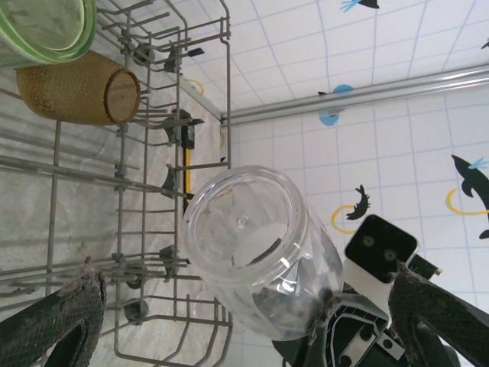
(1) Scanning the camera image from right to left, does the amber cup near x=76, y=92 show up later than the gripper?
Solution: Yes.
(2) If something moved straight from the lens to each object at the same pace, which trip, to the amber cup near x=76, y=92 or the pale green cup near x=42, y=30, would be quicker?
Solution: The pale green cup.
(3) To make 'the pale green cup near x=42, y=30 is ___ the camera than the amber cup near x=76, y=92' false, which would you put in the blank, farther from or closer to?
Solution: Farther from.
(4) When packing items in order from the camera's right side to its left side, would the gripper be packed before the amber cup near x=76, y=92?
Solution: Yes.
